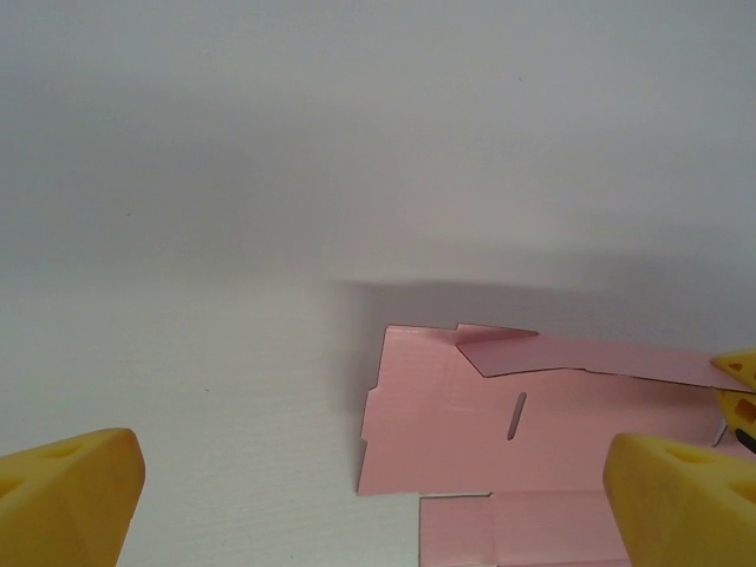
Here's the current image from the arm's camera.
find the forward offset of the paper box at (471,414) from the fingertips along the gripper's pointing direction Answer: Roughly 4.8 inches
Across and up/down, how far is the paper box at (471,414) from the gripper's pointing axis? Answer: 1.9 inches right, 3.9 inches down
